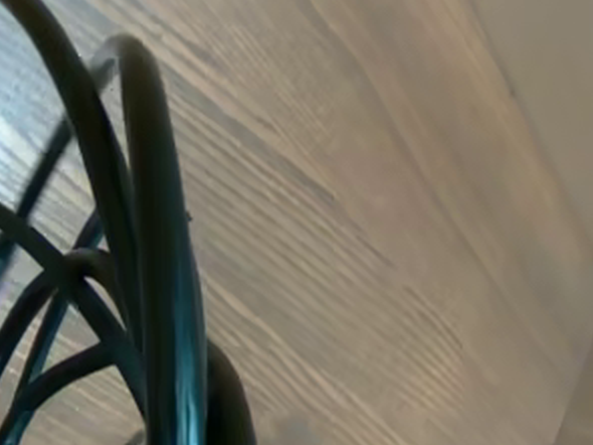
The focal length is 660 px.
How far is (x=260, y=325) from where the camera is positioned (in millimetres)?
495

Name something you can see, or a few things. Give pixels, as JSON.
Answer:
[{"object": "cables", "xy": [169, 278]}]

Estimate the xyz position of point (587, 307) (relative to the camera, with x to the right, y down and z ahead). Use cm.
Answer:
(40.1, 11.9, 96.4)

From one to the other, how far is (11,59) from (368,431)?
1.484 ft

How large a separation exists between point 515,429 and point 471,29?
1.601 feet

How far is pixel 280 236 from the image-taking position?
19.78 inches

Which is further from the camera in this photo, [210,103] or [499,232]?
[499,232]

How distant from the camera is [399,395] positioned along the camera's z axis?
645mm

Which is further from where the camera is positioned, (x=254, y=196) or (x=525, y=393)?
(x=525, y=393)

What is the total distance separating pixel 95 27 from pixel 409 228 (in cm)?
35.5

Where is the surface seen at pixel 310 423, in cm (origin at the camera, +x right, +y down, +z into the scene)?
(1.1, 17.0, 55.1)

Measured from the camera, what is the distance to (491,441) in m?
0.799

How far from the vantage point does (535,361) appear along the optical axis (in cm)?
86.1

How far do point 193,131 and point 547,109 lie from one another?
463 mm

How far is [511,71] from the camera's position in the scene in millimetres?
719

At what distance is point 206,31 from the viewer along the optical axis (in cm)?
43.3

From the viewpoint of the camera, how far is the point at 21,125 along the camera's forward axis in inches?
13.57

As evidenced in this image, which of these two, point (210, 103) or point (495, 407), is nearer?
point (210, 103)
